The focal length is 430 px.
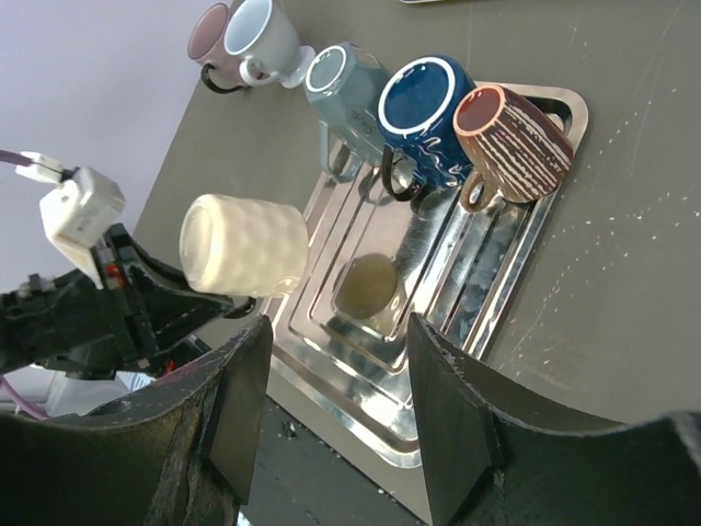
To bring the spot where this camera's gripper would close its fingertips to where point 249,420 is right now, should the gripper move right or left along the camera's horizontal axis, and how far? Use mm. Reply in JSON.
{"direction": "left", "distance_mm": 23}

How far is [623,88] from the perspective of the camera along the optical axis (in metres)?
0.338

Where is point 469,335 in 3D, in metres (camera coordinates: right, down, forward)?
(0.099, 0.058, 0.358)

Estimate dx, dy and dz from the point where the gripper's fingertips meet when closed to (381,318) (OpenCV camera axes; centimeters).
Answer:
(3.4, 3.0, 26.7)

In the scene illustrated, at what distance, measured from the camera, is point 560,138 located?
320 mm

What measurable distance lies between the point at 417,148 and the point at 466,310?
143 millimetres

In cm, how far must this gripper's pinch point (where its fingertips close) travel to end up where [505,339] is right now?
23.6

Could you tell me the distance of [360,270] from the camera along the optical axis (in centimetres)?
44.6

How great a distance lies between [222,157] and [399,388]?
0.460 m

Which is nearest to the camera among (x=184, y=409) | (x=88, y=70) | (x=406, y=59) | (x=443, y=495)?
(x=184, y=409)

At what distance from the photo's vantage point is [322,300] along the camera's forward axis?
465 millimetres

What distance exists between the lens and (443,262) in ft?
1.287

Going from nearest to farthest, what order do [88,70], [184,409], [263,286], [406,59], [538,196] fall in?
[184,409] → [538,196] → [263,286] → [406,59] → [88,70]

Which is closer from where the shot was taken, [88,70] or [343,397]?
[343,397]

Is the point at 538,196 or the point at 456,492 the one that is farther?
the point at 538,196

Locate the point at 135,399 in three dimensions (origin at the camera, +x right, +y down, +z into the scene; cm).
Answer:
(-4.0, 2.5, 7.9)

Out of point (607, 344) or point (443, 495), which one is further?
point (607, 344)

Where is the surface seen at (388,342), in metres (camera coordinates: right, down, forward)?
(0.036, 0.071, 0.405)

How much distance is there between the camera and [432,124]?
33.4cm

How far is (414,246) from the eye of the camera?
41.5 centimetres

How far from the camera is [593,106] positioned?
0.348 meters

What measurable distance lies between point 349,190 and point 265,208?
0.136 m

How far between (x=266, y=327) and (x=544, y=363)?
0.260 meters

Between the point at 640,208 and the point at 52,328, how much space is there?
1.424 feet

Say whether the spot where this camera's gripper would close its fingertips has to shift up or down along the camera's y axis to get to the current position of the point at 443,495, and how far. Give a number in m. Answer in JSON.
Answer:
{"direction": "down", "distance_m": 0.032}

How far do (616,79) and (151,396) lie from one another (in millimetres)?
404

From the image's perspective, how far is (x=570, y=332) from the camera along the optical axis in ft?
1.039
